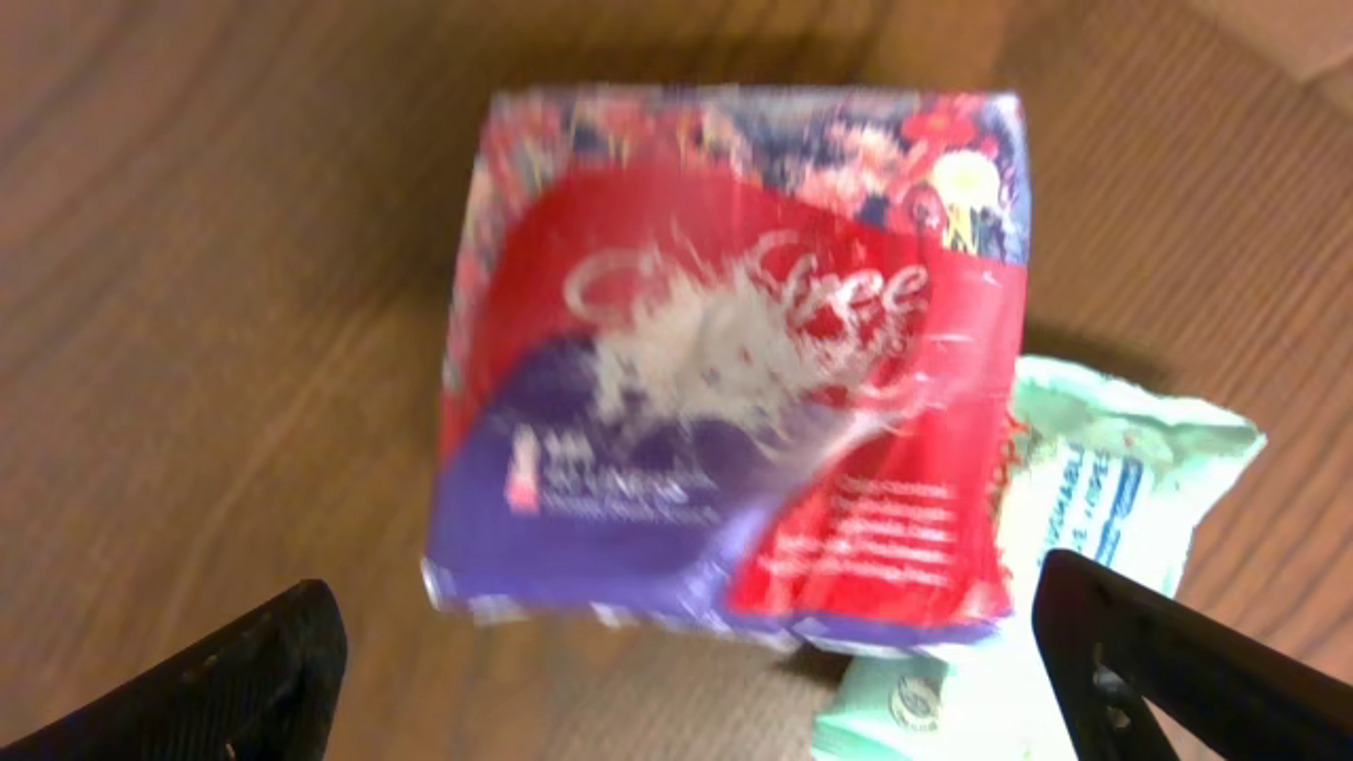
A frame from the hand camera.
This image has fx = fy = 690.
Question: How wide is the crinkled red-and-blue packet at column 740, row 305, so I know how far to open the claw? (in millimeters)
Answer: 124 millimeters.

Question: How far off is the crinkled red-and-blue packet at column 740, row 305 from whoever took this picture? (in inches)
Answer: 5.8 inches.

